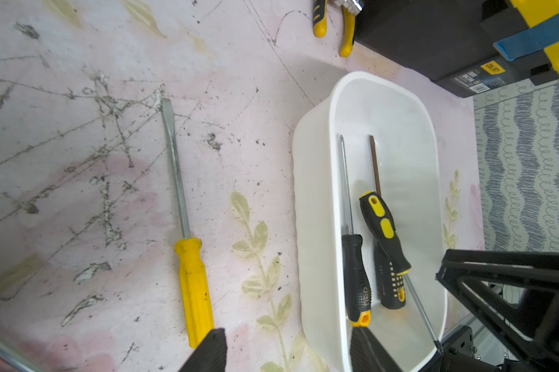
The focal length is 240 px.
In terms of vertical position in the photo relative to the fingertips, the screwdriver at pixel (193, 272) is further up.
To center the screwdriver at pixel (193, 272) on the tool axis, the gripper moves 6.4 cm to the left and 2.3 cm down.
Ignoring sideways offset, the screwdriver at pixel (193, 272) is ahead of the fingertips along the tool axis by 6.4 cm.
